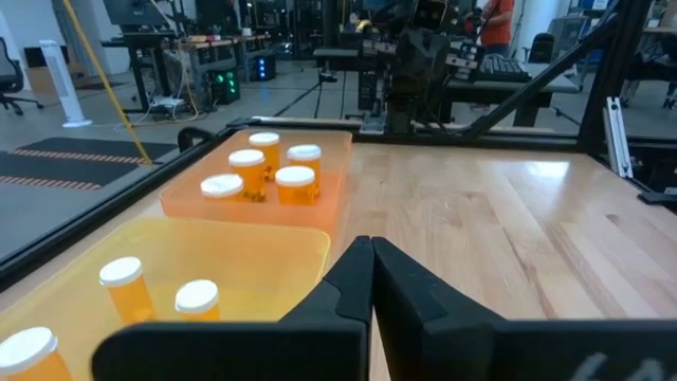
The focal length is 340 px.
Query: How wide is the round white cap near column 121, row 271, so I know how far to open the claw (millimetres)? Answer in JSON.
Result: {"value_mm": 29}
